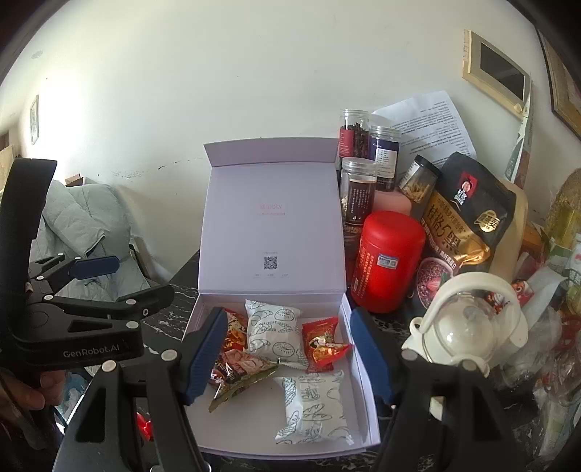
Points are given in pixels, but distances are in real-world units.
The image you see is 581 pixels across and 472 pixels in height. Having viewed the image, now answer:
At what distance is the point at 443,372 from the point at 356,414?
0.208m

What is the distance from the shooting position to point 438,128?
0.325 meters

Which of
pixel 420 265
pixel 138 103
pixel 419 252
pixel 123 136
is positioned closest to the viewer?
pixel 419 252

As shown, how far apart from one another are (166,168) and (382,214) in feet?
1.988

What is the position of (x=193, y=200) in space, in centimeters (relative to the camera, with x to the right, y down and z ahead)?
(-28.1, -15.1, 60.9)

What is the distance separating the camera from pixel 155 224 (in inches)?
27.80

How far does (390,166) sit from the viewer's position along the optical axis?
34.6cm

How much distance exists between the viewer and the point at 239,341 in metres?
0.293

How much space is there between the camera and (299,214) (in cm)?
34.7

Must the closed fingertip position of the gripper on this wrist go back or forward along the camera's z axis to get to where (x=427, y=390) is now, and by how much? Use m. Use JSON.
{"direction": "back", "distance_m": 0.076}

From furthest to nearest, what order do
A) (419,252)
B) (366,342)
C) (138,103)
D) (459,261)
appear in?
1. (138,103)
2. (419,252)
3. (459,261)
4. (366,342)

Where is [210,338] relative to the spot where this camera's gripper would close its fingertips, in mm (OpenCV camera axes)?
(-36, 2, -39)

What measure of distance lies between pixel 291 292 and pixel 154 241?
690mm

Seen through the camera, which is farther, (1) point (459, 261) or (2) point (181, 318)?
(2) point (181, 318)

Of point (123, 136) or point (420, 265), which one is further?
point (123, 136)

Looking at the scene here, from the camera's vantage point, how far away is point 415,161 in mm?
337

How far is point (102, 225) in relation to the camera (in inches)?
22.81

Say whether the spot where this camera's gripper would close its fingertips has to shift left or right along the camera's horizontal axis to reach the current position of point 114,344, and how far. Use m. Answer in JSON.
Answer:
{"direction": "left", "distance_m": 0.091}

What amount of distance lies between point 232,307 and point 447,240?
0.342m

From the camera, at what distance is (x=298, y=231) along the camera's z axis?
0.340 m

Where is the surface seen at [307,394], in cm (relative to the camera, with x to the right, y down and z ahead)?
(2.0, 14.9, 19.8)

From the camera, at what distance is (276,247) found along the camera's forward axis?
1.097 feet

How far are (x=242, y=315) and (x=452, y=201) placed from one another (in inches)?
15.02

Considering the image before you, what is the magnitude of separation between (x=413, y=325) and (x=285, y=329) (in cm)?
16.1

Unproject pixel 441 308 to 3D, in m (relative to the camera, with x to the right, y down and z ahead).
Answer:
(0.139, 0.052, 0.163)

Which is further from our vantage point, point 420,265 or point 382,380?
point 420,265

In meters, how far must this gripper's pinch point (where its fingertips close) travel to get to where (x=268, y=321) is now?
0.176
